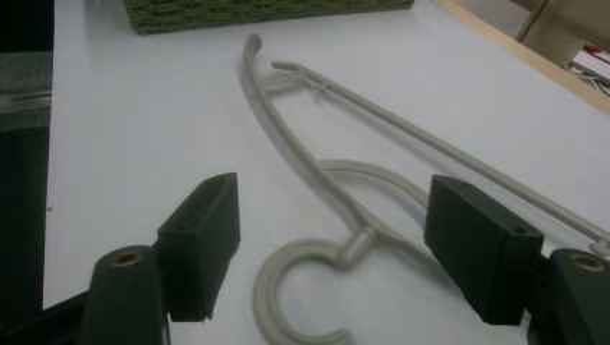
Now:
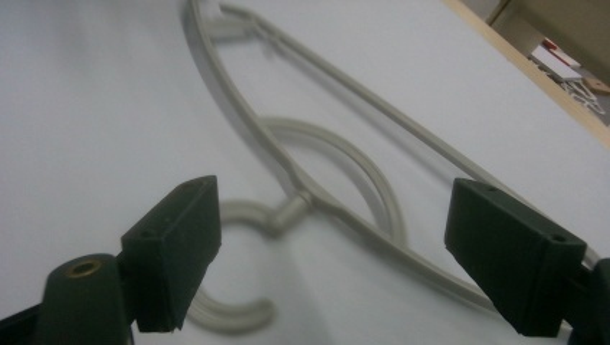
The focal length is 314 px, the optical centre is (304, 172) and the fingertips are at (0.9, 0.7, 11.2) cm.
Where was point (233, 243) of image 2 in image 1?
[308, 278]
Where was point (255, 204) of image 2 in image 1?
[323, 242]
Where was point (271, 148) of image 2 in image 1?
[331, 188]
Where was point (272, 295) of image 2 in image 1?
[349, 326]
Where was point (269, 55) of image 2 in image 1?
[318, 101]
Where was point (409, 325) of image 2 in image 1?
out of view
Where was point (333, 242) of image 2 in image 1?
[399, 274]
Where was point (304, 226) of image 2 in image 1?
[371, 260]
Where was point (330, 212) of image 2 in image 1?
[393, 245]
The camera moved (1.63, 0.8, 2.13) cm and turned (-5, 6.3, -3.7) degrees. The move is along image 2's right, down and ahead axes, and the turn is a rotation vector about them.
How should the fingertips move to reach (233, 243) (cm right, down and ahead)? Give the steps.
In image 1: (308, 278)
Lens distortion: small
Without the rotation = (308, 278) rotated by (5, -6.3, 3.7) degrees = (268, 248)
Disparity in x = 268 - 233 = 35 px
Pixels from centre = 268 - 304 = -36 px
Depth = (focal length · move right - pixels from centre · move ahead) / disparity = (314 · 1.63 - (-36) · 2.13) / 35 = (511.82 - (-76.68)) / 35 = 588.5 / 35 = 16.8 cm
Right of the camera = (x - centre x) · depth / focal length = (233 - 304) · 16.8 / 314 = -3.8 cm
Down from the camera = (y - centre y) · depth / focal length = (243 - 172) · 16.8 / 314 = 3.8 cm
Offset = (right, down, depth) - fingertips = (-3.8, 3.8, 16.8) - (0.9, 0.7, 11.2) = (-4.7, 3.1, 5.6) cm
Between the fingers? no
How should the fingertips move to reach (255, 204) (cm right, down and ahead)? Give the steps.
In image 1: (323, 242)
Lens distortion: small
Without the rotation = (323, 242) rotated by (5, -6.3, 3.7) degrees = (285, 214)
Disparity in x = 285 - 255 = 30 px
Pixels from centre = 285 - 304 = -19 px
Depth = (focal length · move right - pixels from centre · move ahead) / disparity = (314 · 1.63 - (-19) · 2.13) / 30 = (511.82 - (-40.47)) / 30 = 552.29 / 30 = 18.4 cm
Right of the camera = (x - centre x) · depth / focal length = (255 - 304) · 18.4 / 314 = -2.9 cm
Down from the camera = (y - centre y) · depth / focal length = (204 - 172) · 18.4 / 314 = 1.9 cm
Offset = (right, down, depth) - fingertips = (-2.9, 1.9, 18.4) - (0.9, 0.7, 11.2) = (-3.8, 1.2, 7.2) cm
Between the fingers? no
